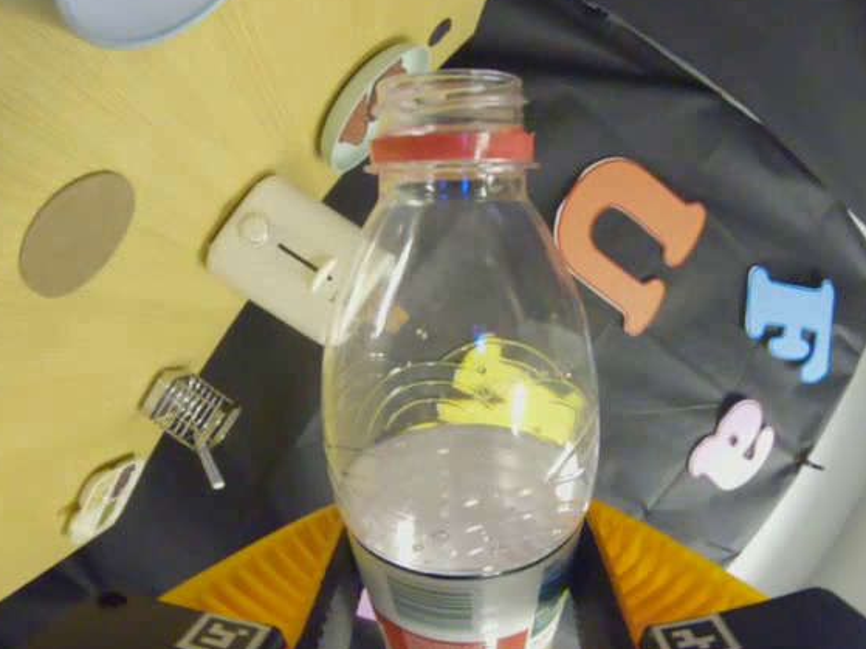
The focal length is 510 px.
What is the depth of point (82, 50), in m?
0.163
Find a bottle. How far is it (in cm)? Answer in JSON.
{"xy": [459, 358], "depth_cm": 8.8}
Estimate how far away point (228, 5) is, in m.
0.242
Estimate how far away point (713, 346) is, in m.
1.061
